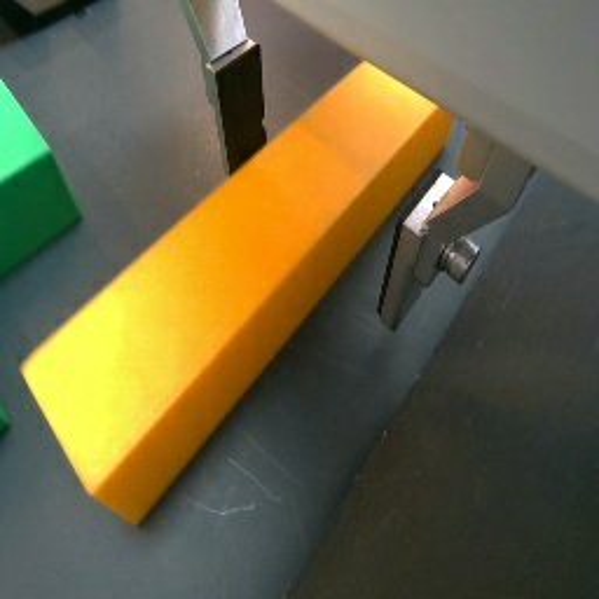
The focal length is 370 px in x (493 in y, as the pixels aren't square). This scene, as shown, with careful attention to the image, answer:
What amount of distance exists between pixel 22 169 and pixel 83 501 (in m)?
0.097

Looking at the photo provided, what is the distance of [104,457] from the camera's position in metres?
0.091

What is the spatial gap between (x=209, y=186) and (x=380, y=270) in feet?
0.289

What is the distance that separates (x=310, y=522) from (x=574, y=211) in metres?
0.137

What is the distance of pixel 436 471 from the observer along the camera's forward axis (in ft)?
0.338

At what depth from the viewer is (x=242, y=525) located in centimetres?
12.0

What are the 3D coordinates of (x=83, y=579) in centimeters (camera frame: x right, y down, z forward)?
(-6.5, 6.5, 11.2)

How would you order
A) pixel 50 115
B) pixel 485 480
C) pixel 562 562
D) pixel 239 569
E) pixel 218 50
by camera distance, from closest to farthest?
pixel 562 562
pixel 485 480
pixel 239 569
pixel 218 50
pixel 50 115

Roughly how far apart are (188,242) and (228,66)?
55mm

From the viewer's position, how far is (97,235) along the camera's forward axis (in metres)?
0.165

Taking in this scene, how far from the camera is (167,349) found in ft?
0.342

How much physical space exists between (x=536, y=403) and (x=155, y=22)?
0.263 meters

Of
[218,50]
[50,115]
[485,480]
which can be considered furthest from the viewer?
[50,115]

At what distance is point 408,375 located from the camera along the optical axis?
0.144 metres

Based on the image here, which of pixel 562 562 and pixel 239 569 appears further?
pixel 239 569

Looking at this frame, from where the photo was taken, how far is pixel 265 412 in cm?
13.5

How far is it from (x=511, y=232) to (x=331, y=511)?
0.120m

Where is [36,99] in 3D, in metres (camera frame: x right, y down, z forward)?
(-0.143, -0.084, 0.202)

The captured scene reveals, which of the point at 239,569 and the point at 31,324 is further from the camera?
the point at 31,324

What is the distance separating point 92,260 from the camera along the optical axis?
159mm

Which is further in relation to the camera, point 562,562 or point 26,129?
point 26,129

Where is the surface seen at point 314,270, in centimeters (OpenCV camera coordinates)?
(0.8, -0.8, 13.2)

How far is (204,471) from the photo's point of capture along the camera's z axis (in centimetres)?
12.6
